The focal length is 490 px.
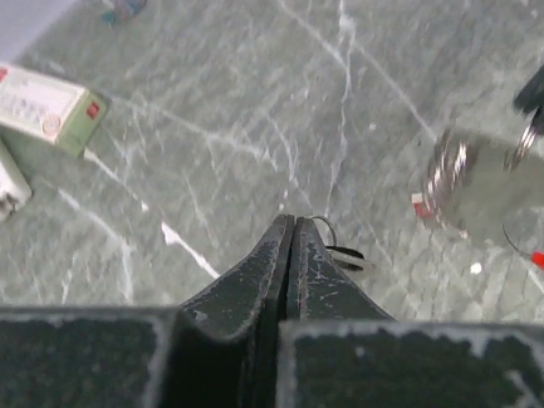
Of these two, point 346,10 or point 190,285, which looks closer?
point 190,285

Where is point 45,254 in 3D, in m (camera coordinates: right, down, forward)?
(-0.186, 0.041, 0.426)

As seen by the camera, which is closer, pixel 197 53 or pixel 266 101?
pixel 266 101

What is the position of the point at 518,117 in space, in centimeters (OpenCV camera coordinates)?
(18.0, -6.3, 34.1)

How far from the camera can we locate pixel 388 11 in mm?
409

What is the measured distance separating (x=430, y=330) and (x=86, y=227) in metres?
0.423

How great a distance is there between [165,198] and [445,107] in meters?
0.234

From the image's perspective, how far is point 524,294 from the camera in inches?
11.83

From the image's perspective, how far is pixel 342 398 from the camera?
0.032m

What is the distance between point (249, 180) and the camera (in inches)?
15.44

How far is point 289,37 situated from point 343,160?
13.6 centimetres

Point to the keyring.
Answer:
(484,191)

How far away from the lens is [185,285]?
37.7cm

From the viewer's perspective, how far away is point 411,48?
389 millimetres

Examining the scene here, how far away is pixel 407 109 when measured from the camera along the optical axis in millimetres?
371

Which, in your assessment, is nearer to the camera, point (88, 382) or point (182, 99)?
point (88, 382)

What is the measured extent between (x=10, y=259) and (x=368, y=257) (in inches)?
11.89

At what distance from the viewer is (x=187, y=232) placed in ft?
1.286

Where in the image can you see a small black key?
[344,252]
